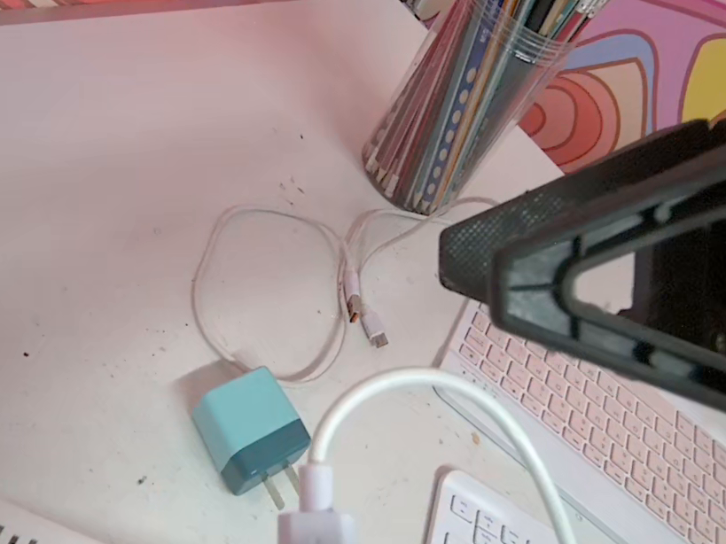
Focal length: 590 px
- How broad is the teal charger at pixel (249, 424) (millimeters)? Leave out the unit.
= 44
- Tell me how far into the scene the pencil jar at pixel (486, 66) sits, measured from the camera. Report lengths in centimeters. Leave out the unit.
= 37.2
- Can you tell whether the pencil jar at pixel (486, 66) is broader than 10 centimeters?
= no
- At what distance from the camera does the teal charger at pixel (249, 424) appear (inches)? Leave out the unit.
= 11.0
